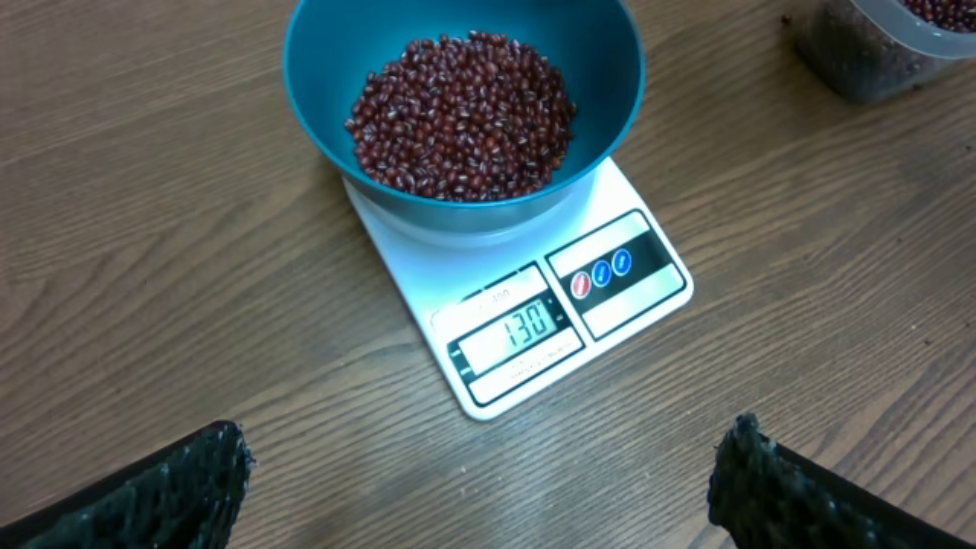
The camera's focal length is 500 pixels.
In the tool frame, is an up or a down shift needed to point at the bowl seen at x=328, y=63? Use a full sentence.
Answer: To aim directly at the bowl seen at x=328, y=63, the end effector must shift, in its own frame, up.
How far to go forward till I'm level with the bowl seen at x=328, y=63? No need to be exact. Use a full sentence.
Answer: The along-axis distance from the fingertips to the bowl seen at x=328, y=63 works out to 21 centimetres.
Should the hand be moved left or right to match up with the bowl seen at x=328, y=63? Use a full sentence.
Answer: In the photo, the bowl seen at x=328, y=63 is found to the left of the gripper.
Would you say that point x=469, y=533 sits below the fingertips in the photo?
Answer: Yes.
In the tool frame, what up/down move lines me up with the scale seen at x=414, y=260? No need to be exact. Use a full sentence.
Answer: The up/down move of the end effector in its own frame that lines it up with the scale seen at x=414, y=260 is 4 centimetres down.
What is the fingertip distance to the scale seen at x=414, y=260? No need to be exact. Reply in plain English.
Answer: Straight-line range from the fingertips to the scale seen at x=414, y=260: 19 centimetres.
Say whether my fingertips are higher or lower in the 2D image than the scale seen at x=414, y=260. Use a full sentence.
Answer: The fingertips are lower in the 2D image.
